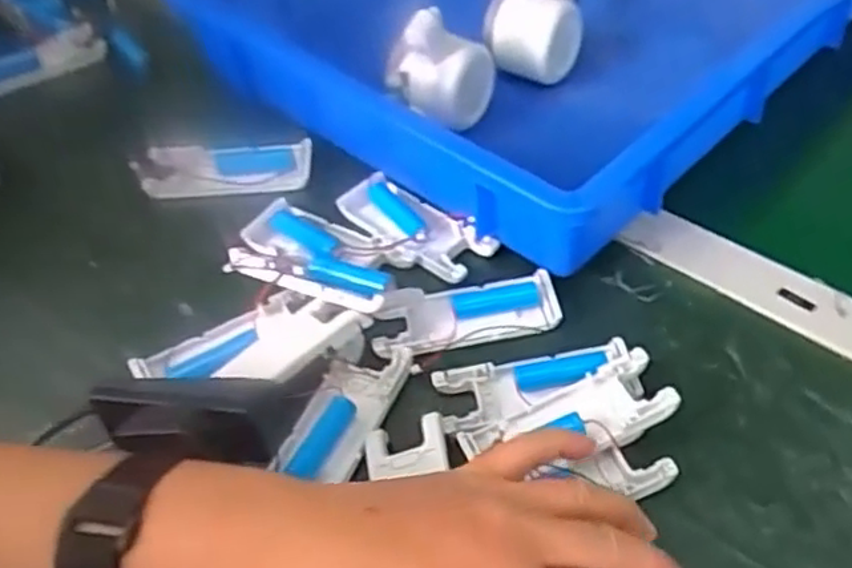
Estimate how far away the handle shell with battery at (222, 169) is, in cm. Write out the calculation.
Opposite edges: (132, 169), (312, 159)
Real span ≈ 12.0 cm
Span in the image = √((312 − 132)² + (169 − 159)²) = 180 px
Focal length ≈ 780 px
Depth = focal length × real span / span in the image = 780 × 12.0 / 180 = 52.0 cm
